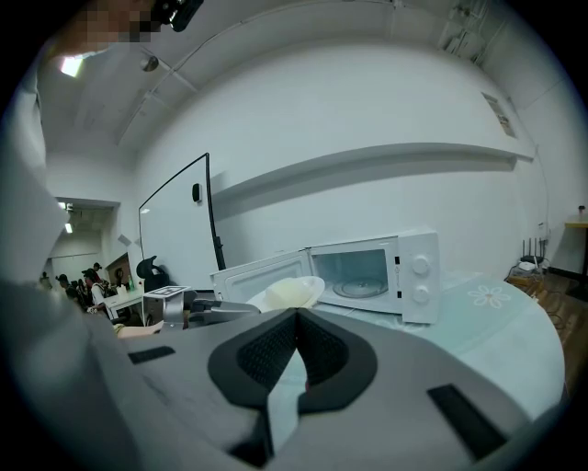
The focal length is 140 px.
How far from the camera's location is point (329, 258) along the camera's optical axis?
65.0 centimetres

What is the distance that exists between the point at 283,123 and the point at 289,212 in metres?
0.612

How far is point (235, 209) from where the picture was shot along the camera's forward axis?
1035 mm

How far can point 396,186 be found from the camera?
0.772 metres

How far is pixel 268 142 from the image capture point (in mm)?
796

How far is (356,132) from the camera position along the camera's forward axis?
0.670m

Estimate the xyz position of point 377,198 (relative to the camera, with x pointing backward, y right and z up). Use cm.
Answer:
(-80.8, 53.0, 24.7)

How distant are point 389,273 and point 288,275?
332 millimetres

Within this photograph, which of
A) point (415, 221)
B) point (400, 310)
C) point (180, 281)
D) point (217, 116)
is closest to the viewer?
point (400, 310)

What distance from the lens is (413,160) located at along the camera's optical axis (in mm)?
725

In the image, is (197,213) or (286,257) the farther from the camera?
(197,213)

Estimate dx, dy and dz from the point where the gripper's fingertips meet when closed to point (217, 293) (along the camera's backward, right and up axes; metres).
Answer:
(-0.238, -0.213, -0.109)

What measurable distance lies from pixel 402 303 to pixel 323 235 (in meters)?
0.635

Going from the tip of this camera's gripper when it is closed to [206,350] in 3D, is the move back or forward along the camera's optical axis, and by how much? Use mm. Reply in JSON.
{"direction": "back", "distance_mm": 58}

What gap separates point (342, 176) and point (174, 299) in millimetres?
982

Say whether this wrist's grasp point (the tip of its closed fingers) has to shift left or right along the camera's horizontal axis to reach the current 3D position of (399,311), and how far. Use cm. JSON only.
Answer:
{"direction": "right", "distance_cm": 31.6}

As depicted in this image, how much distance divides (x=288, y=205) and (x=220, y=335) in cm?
91.9

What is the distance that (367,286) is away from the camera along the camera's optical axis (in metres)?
0.510

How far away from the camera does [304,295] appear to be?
0.722 ft

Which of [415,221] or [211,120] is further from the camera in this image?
[211,120]

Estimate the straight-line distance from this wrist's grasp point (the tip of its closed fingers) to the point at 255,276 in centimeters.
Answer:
34.4

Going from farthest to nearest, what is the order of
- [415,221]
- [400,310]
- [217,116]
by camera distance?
[217,116], [415,221], [400,310]

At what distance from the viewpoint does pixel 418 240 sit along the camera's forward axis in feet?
0.854

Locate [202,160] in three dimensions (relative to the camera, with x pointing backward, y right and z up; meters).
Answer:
(-0.757, -0.619, 0.506)

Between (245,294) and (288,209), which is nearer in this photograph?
(245,294)

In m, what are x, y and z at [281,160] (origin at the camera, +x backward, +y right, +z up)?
(-0.778, -0.084, 0.460)

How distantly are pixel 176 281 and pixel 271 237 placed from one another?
814mm
